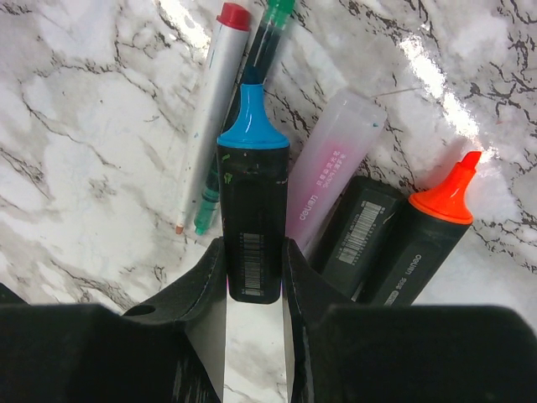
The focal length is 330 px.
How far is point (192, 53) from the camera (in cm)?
13.7
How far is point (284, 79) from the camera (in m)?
0.13
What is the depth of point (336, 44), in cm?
12.4
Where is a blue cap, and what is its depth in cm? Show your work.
Pixel: (252, 132)
Edge pixels: (253, 84), (253, 149)
Size in the image = 149 - 84 = 65 px
True size ~ 2.2 cm
Distance from the camera = focal length * true size / size in the image = 330 * 2.2 / 65 = 11.2 cm
